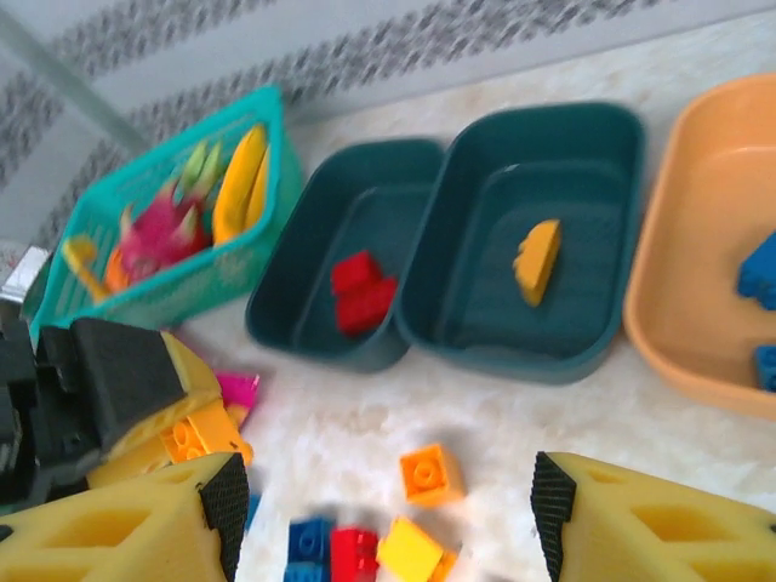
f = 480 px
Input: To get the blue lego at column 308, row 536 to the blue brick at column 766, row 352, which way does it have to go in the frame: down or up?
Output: up
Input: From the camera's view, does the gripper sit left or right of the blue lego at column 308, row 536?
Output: right
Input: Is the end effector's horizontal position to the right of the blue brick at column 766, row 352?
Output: no
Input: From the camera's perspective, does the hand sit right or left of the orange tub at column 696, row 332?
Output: left
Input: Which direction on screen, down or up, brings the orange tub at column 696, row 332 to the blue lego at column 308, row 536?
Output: down
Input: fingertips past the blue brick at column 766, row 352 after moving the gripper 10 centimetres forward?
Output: no
